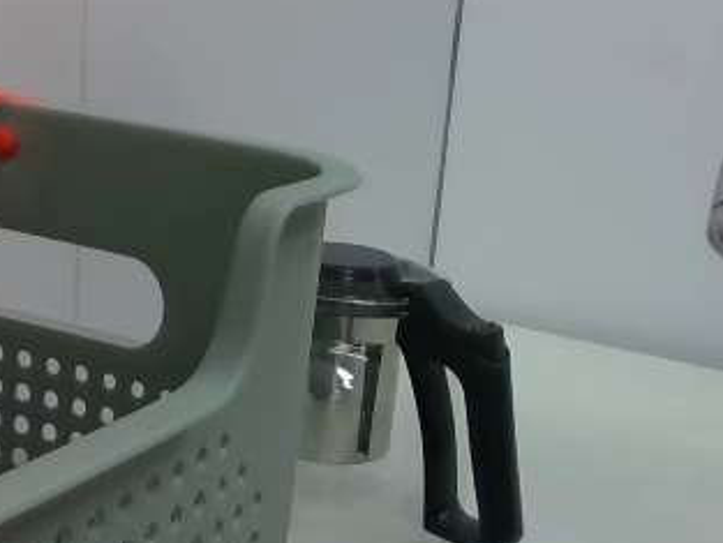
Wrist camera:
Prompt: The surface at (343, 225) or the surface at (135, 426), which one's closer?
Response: surface at (135, 426)

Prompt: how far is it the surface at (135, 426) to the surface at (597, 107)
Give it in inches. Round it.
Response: 27

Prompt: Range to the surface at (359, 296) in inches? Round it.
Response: 21

